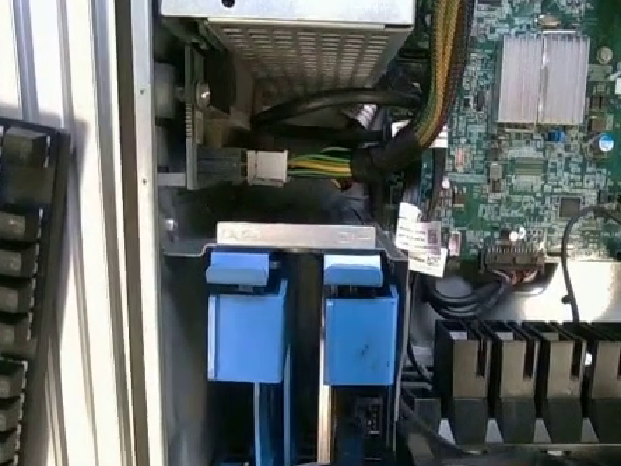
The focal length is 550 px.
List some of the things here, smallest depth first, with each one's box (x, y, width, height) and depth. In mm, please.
blue plastic drive caddy: [323, 255, 76, 131]; 159 mm
blue plastic drive caddy: [206, 250, 82, 133]; 160 mm
black cable bundle: [252, 88, 168, 41]; 210 mm
black plastic bracket: [481, 322, 57, 122]; 231 mm
black plastic bracket: [523, 322, 63, 122]; 232 mm
silver heat sink: [497, 34, 93, 92]; 275 mm
black cable bundle: [421, 277, 91, 43]; 291 mm

